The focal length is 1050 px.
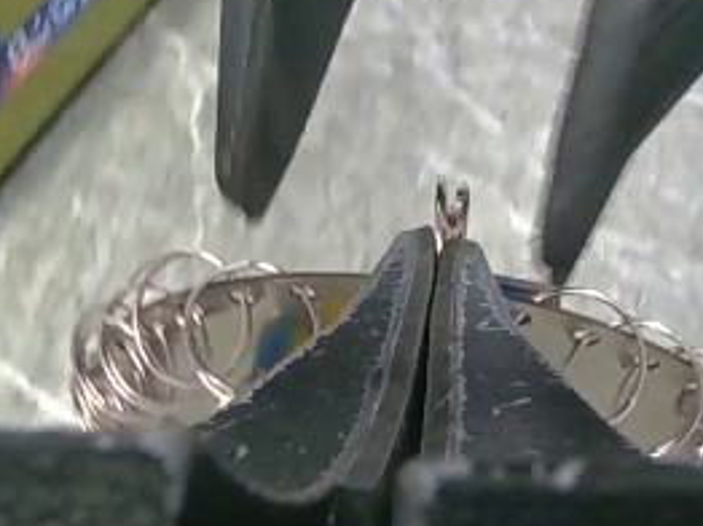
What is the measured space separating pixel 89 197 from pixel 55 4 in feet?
0.35

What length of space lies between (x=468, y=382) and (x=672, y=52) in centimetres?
8.8

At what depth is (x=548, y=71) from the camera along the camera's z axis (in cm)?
63.7

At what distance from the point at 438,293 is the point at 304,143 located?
1.637 feet

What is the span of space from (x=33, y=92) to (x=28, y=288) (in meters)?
0.11

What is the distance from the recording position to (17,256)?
0.58m

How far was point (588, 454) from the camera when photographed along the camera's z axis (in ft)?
0.25

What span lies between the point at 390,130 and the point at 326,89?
0.174 feet

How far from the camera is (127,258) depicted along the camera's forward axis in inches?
22.58

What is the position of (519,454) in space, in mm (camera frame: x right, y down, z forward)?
(12, 14, 78)

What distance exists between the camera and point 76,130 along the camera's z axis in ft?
2.08

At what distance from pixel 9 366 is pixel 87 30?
0.20 meters

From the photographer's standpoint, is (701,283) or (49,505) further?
(701,283)

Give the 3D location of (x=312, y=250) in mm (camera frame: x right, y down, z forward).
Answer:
(-19, -7, 566)

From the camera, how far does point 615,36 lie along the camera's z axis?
0.14 meters

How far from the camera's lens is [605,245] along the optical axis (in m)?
0.55

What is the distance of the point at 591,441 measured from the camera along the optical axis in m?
0.08

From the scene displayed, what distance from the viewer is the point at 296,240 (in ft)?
1.88

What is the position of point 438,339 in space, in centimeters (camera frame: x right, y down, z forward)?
(0.9, 0.7, 10.6)
